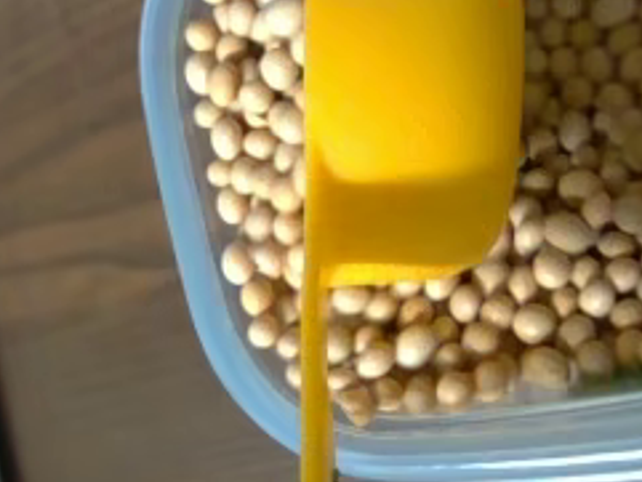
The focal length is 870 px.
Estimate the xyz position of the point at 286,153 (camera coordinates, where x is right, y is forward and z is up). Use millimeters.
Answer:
(-7, 164, 16)

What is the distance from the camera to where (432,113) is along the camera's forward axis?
0.12m

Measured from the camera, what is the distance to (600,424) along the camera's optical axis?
0.427ft

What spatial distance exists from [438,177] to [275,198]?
0.05 m

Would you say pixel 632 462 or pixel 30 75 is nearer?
pixel 632 462

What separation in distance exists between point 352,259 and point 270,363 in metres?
0.05

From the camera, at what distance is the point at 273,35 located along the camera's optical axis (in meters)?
0.17

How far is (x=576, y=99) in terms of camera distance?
0.15 m

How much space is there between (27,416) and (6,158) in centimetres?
8.9

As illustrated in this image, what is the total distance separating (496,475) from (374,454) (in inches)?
0.84

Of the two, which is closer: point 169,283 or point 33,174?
point 169,283

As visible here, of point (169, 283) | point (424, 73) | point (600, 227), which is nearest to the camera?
point (424, 73)

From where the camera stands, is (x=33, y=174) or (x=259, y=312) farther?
(x=33, y=174)

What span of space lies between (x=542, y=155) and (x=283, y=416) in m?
0.07

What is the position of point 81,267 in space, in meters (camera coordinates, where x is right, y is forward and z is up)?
(-0.078, 0.279, -0.009)

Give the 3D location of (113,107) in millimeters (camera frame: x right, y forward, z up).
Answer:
(-64, 270, 41)

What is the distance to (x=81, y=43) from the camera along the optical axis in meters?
0.28

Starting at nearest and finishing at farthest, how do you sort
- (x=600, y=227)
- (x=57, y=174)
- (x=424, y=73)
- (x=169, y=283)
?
(x=424, y=73)
(x=600, y=227)
(x=169, y=283)
(x=57, y=174)

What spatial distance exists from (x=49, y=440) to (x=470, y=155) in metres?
0.22

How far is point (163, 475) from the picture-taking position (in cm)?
26.6

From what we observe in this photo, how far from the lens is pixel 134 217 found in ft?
0.88

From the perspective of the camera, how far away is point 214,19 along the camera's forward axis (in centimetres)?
16.7

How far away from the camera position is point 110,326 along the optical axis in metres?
0.27
